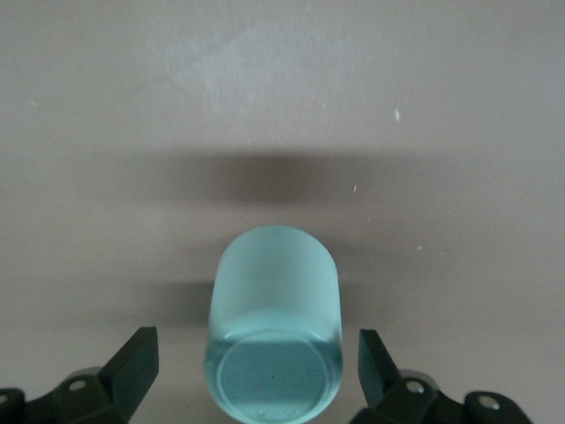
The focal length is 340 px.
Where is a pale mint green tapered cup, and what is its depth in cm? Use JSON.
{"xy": [274, 352], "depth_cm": 12.6}
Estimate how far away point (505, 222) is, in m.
0.203
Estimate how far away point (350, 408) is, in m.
0.238
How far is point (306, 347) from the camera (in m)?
0.126
